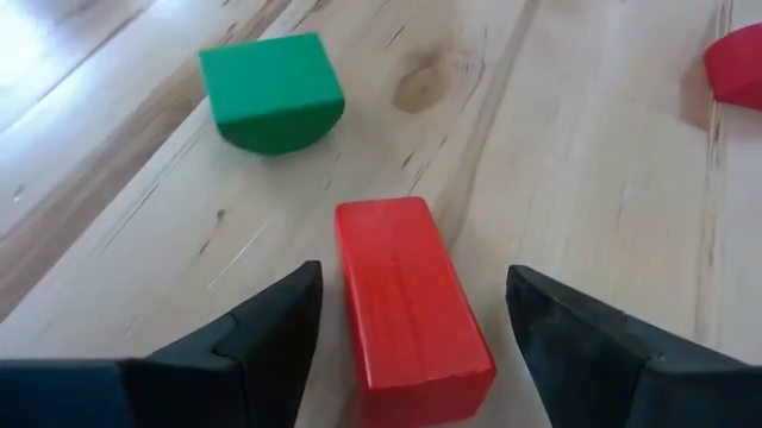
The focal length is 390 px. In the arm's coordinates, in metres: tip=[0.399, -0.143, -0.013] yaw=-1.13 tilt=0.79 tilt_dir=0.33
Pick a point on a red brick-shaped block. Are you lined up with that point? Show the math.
Red brick-shaped block: pixel (410, 302)
Going straight down, the gripper lands at: (419, 284)
Offset right in the image ~ -0.007 m
Offset up in the image ~ -0.009 m
Image right, in the arm's axes = (cos(yaw), sin(yaw)) = (cos(-1.13), sin(-1.13)) = (0.427, -0.904)
Image up, in the arm's axes = (-sin(yaw), cos(yaw)) = (0.904, 0.427)
Move = offset right * image right + offset up * image up = -0.007 * (0.427, -0.904) + (-0.009) * (0.904, 0.427) = (-0.011, 0.002) m
New position = tip + move = (0.399, -0.143) + (-0.011, 0.002) = (0.388, -0.141) m
Length of the move = sqrt((-0.011)**2 + 0.002**2) = 0.011 m
Lined up (within 0.02 m)? 0.011 < 0.02, so yes
